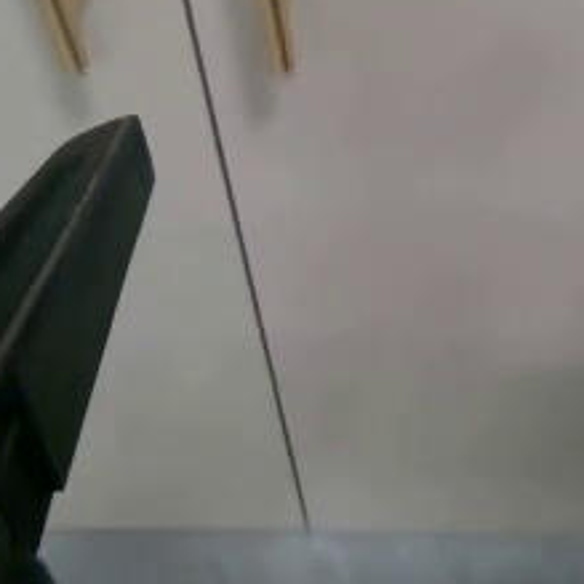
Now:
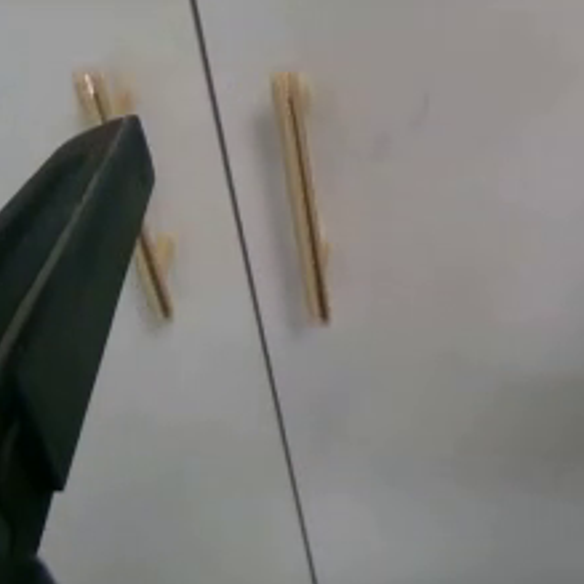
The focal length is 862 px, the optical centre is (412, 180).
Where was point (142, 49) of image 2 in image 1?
out of view
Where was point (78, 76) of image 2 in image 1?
out of view
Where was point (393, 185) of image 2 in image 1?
out of view
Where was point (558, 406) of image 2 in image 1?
out of view
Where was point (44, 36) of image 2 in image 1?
out of view
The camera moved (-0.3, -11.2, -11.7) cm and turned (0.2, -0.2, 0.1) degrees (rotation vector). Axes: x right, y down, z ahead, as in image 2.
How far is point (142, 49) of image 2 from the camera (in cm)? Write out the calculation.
In image 1: out of view, so can't triangulate
Depth ≈ 35.3 cm
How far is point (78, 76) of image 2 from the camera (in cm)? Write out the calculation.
In image 1: out of view, so can't triangulate
Depth ≈ 35.2 cm
